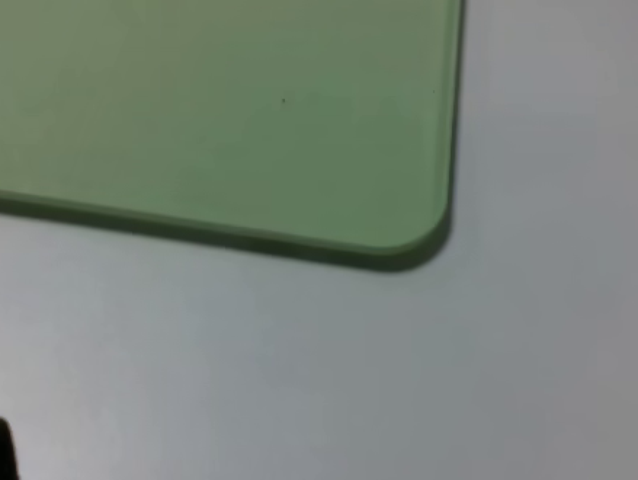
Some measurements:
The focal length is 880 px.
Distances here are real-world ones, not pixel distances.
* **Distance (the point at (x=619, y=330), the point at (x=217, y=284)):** 0.18 m
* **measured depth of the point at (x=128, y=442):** 0.36 m
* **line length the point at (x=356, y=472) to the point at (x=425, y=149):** 0.17 m
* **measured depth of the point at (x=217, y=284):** 0.40 m
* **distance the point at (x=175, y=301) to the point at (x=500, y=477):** 0.16 m
